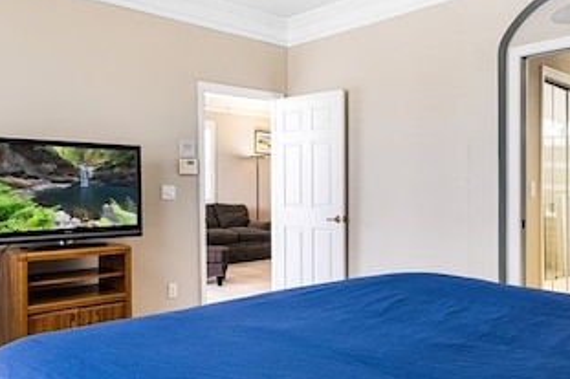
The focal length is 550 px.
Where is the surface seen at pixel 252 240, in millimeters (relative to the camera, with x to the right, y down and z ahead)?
(-474, 770, 8321)

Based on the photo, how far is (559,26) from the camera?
336 cm

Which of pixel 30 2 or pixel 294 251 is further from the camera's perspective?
pixel 294 251

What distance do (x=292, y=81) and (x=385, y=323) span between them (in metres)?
3.99

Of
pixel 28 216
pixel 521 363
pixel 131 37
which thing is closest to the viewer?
pixel 521 363

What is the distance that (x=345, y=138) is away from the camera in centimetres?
468

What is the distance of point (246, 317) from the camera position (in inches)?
65.7

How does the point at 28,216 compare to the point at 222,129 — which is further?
the point at 222,129

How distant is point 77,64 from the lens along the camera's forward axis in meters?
4.04

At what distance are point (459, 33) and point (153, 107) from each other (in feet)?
7.83

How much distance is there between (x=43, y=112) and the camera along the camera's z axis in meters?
3.88

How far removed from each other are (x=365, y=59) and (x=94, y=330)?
11.8ft

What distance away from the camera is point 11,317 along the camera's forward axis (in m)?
3.39

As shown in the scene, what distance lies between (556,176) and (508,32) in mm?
1557

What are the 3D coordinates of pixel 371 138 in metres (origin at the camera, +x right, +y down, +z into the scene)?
(0.73, -0.43, 4.57)

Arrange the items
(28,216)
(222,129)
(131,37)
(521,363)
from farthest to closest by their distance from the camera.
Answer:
1. (222,129)
2. (131,37)
3. (28,216)
4. (521,363)

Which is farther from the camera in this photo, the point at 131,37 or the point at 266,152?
the point at 266,152

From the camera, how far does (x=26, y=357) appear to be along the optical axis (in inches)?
53.0

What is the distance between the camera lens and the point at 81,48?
4.06 meters

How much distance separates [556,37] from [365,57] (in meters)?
1.62

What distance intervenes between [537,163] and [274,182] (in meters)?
2.36

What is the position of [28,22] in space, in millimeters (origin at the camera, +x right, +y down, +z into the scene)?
(-1703, -1114, 3833)

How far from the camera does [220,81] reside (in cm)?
480
